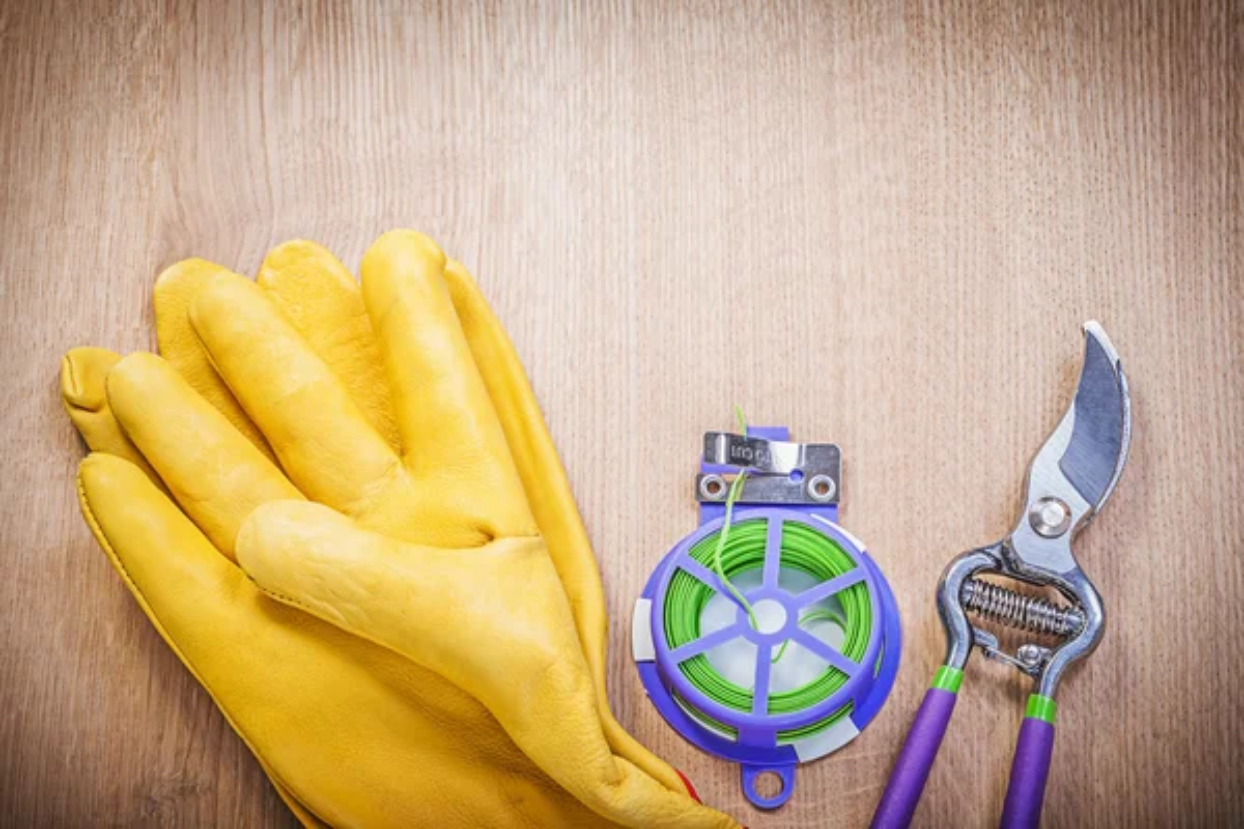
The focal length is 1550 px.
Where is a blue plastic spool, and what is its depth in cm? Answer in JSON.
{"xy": [757, 722], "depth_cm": 48.2}
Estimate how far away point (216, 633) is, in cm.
46.9
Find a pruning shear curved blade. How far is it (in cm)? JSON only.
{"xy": [1077, 459], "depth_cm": 49.3}
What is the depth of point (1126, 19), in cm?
52.3
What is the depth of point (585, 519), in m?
0.513
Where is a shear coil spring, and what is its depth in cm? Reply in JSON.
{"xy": [1021, 610], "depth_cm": 48.2}
